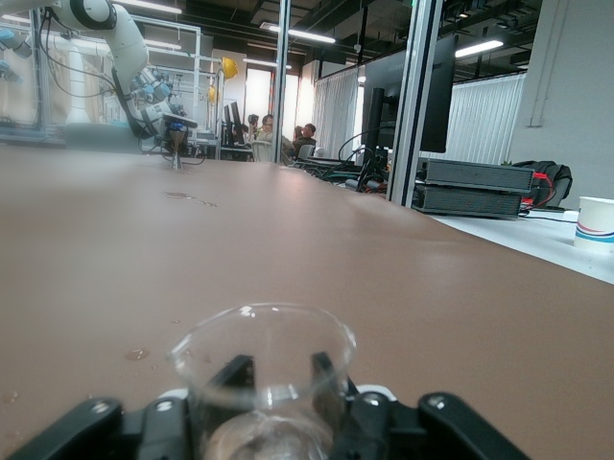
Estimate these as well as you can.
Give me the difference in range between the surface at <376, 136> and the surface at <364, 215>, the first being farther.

631mm

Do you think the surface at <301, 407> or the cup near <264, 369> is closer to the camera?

the surface at <301, 407>

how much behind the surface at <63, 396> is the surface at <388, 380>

34mm

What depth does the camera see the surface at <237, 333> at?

209mm

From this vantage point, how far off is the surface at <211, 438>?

91mm

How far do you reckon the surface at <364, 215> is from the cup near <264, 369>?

511mm

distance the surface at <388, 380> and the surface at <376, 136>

1188mm

